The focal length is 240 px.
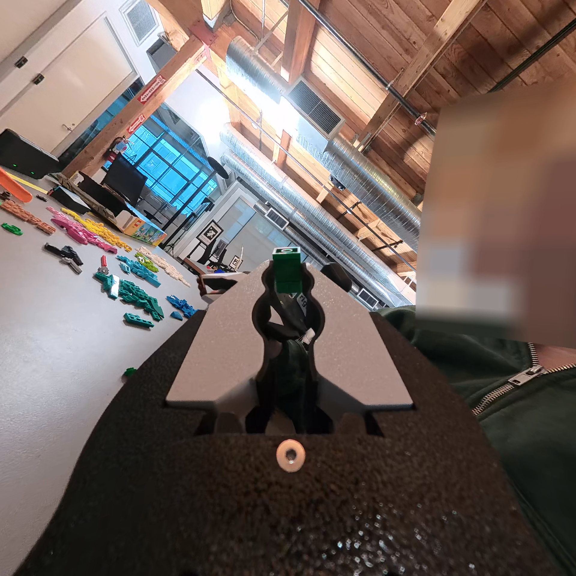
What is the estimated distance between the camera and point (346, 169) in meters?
2.965

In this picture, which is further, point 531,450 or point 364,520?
point 531,450

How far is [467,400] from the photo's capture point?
252 mm

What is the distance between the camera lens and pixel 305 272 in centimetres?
12.2

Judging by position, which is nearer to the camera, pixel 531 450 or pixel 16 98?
pixel 531 450

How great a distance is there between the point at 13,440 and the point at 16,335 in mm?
74

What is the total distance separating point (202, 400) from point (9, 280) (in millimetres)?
221

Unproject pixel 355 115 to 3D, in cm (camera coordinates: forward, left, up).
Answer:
(329.2, -91.3, 234.8)

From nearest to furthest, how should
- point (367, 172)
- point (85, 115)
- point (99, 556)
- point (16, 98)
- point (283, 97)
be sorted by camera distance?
1. point (99, 556)
2. point (283, 97)
3. point (367, 172)
4. point (16, 98)
5. point (85, 115)

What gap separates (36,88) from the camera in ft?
10.631

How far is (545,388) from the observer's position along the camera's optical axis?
0.757ft

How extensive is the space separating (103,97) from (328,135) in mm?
4106

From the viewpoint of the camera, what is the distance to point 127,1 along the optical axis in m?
3.368

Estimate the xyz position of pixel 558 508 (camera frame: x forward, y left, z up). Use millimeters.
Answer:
(160, -180, -146)

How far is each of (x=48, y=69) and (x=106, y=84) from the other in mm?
882

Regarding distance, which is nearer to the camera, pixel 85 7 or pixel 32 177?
pixel 32 177

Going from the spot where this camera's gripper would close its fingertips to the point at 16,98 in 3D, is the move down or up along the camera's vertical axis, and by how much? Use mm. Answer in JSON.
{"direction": "up", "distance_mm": 2454}

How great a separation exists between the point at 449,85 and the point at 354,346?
3325mm

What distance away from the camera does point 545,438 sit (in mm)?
192

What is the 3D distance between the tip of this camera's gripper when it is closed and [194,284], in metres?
0.699

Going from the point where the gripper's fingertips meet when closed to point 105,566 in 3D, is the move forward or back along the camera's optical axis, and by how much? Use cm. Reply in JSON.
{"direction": "back", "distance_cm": 11.5}

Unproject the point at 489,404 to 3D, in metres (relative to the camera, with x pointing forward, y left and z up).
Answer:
(0.240, -0.200, -0.116)

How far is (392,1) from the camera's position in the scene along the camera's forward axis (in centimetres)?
208.9

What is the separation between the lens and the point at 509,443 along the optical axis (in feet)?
0.652

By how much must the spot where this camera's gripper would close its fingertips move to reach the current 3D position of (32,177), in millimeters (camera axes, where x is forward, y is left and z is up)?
(339, 519, 210)

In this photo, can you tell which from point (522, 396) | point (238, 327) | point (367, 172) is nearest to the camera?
point (238, 327)

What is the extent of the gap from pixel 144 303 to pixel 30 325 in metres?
0.157
